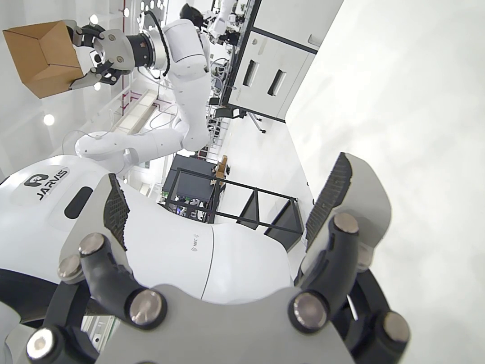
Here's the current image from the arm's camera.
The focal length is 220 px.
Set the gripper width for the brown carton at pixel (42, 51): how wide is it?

0.081 m

